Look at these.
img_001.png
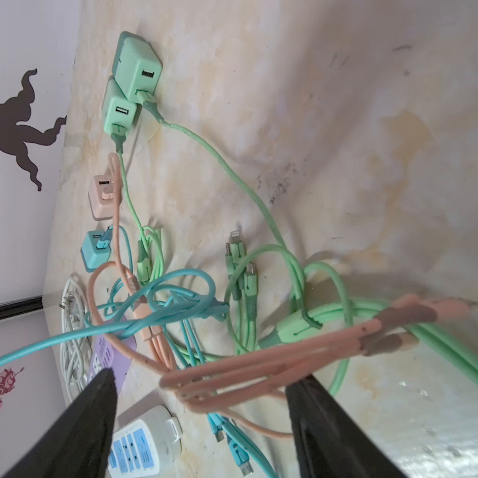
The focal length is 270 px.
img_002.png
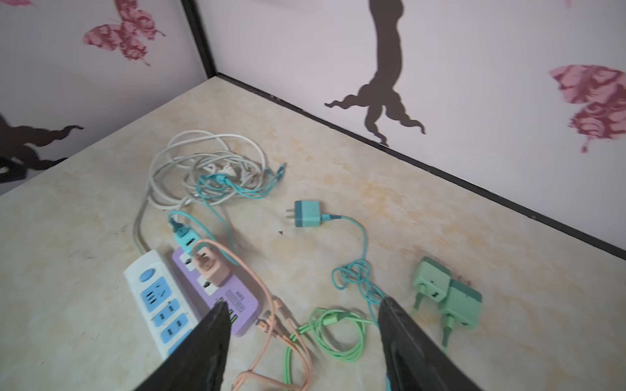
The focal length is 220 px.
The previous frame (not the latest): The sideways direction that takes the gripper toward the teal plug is left.
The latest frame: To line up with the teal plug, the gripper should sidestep right.
